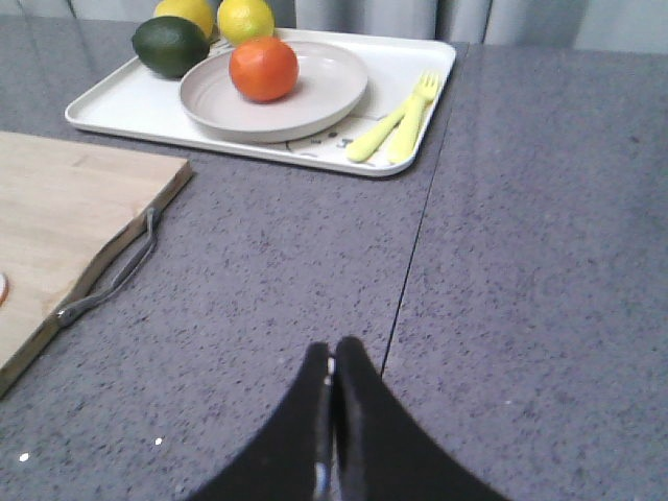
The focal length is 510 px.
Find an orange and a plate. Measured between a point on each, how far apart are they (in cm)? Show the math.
Orange: pixel (263, 63), depth: about 51.2 cm
Plate: pixel (332, 78), depth: about 59.1 cm
Gap across the image: about 6.9 cm
Depth gap = 59.1 - 51.2 = 7.9 cm
Straight-line distance = sqrt(gap across the image^2 + depth gap^2) = sqrt(6.9^2 + 7.9^2) = 10.5 cm
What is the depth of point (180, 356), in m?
0.328
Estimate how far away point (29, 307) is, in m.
0.342
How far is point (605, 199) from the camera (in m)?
0.417
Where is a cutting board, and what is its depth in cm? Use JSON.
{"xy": [75, 198], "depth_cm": 42.9}
